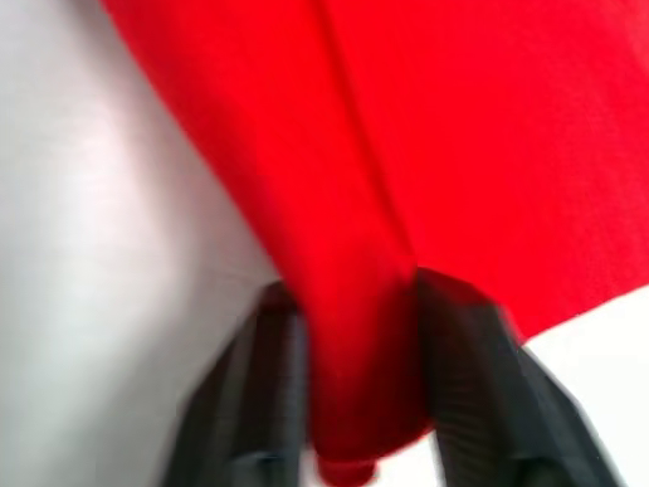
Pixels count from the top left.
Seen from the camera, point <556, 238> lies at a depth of 12 centimetres.
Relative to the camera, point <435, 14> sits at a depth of 12 centimetres.
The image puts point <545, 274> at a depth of 12 centimetres.
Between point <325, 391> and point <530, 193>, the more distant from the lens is point <530, 193>.
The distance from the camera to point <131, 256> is 9 centimetres.
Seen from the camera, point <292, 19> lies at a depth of 10 centimetres.
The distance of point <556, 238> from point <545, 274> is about 1 centimetre.
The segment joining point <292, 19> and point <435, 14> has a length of 4 centimetres.
